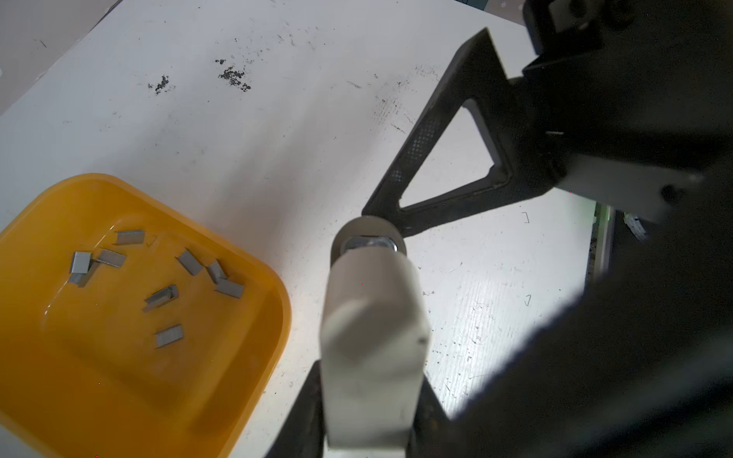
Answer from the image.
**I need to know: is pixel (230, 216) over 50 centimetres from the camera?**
no

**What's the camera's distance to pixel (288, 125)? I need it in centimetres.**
Close to 33.0 centimetres.

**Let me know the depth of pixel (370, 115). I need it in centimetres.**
Roughly 34.1 centimetres from the viewpoint.

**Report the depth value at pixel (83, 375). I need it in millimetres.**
It's roughly 231 millimetres from the lens.

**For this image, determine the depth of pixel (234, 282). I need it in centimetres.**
Roughly 26.8 centimetres.

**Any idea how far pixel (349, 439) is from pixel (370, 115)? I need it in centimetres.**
~33.1 centimetres

